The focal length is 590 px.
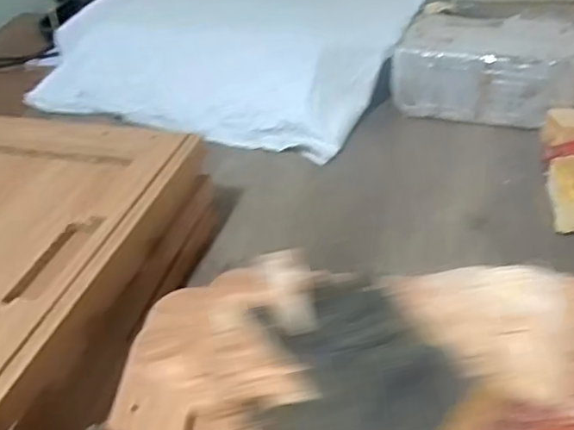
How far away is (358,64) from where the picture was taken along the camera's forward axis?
769 millimetres

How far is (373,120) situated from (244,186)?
208 mm

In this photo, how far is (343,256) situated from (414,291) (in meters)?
0.221

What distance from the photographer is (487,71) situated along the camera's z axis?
694 millimetres

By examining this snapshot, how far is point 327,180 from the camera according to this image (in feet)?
2.354

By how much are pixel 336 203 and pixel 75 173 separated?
0.280 metres

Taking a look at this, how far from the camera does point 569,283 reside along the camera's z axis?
0.399 m

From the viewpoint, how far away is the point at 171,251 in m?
0.593

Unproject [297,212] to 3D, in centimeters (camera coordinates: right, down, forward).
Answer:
(1.3, -0.3, 67.3)

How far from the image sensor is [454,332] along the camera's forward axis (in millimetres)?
367

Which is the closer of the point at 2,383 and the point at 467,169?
the point at 2,383

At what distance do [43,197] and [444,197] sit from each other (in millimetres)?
422

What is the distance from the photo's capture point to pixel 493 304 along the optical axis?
38.2 centimetres

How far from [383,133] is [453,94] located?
104 mm

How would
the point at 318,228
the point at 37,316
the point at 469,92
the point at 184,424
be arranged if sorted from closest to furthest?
the point at 184,424 → the point at 37,316 → the point at 318,228 → the point at 469,92

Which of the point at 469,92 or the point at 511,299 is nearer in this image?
the point at 511,299

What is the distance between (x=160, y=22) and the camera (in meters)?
0.881

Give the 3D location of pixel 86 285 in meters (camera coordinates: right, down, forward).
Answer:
(-0.155, 0.055, 0.476)

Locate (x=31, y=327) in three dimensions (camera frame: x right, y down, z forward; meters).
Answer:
(-0.184, 0.082, 0.446)

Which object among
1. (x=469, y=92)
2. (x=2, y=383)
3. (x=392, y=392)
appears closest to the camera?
(x=392, y=392)

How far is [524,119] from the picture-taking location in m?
0.725

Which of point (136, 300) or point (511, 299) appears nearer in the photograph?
point (511, 299)

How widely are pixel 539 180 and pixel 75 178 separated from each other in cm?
49.6
